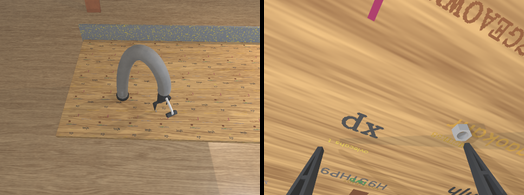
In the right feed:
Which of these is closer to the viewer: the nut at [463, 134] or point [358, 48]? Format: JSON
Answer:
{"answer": "point [358, 48]"}
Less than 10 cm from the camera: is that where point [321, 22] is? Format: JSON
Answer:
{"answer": true}
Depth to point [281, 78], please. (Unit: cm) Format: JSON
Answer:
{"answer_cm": 10}
